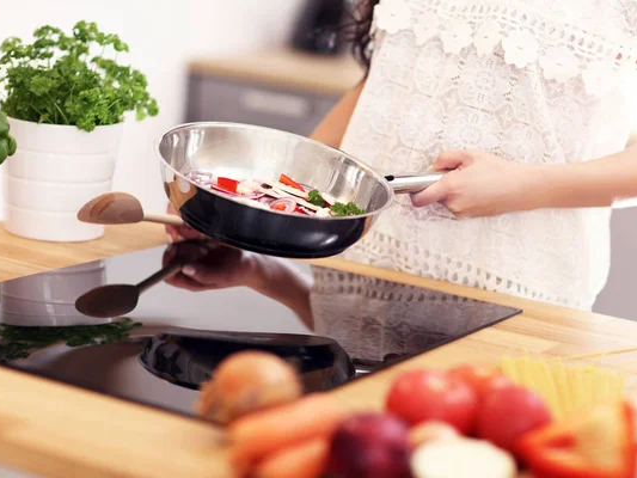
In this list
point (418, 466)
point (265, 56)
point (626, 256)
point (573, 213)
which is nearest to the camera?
point (418, 466)

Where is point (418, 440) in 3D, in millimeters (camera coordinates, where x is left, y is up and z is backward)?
(-62, -125, -585)

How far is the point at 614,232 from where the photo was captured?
2583mm

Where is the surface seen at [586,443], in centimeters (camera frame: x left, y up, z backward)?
(-16, -13, -58)

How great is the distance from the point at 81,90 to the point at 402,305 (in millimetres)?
483

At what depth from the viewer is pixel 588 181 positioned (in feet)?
3.99

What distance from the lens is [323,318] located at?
40.2 inches

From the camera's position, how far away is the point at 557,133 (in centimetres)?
131

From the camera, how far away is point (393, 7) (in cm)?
139

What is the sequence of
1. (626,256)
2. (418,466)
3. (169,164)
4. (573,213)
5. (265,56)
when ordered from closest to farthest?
(418,466)
(169,164)
(573,213)
(626,256)
(265,56)

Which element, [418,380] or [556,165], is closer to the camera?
[418,380]

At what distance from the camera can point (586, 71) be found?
124 cm

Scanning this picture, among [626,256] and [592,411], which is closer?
[592,411]

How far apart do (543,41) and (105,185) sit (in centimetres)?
62

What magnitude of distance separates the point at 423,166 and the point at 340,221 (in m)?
0.42

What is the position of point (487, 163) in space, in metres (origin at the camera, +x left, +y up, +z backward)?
(-0.22, 0.10, -1.22)

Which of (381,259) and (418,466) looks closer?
(418,466)

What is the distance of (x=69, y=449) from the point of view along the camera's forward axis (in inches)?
24.6

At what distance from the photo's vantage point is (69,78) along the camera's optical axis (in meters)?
1.19

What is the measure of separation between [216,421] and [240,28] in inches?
104

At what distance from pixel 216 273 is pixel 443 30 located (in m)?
0.49

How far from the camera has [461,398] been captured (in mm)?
637

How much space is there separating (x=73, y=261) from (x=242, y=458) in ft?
2.10
